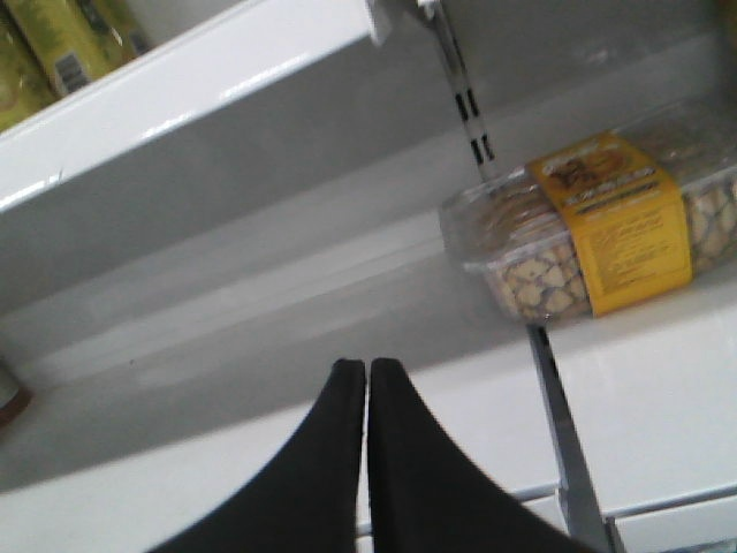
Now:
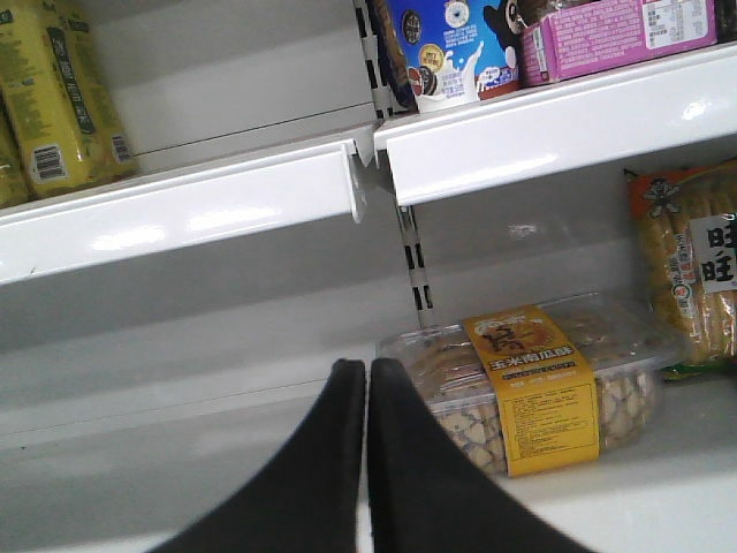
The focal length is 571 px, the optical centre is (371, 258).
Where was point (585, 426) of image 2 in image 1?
[674, 250]
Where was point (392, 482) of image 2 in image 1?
on the gripper
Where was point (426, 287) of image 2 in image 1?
[485, 137]
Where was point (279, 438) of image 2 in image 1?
[358, 311]
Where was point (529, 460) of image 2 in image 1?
[614, 295]
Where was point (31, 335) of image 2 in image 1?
[111, 252]
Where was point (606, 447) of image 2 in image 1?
[699, 269]
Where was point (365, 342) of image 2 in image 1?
[429, 207]
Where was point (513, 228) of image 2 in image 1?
[577, 49]
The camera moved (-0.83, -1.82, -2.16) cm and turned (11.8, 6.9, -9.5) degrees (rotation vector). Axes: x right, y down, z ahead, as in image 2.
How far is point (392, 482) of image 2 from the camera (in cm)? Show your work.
In image 1: it moves with the camera, so can't triangulate
Depth ≈ 7.4 cm
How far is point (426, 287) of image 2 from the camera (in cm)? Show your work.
In image 1: (485, 137)
Lens distortion: small
Corrected for the turn = (485, 137) rotated by (-11.8, -6.9, 9.5) degrees = (422, 271)
Shift in y = 271 − 287 = -16 px
Pixels from centre = 271 − 258 = 13 px
Depth = (focal length × move down − pixels from centre × move ahead) ÷ shift = (571 × (-1.82) − 13 × (-2.16)) ÷ (-16) = (-1039.22 − (-28.08)) ÷ (-16) = -1011.14 ÷ (-16) = 63.2 cm
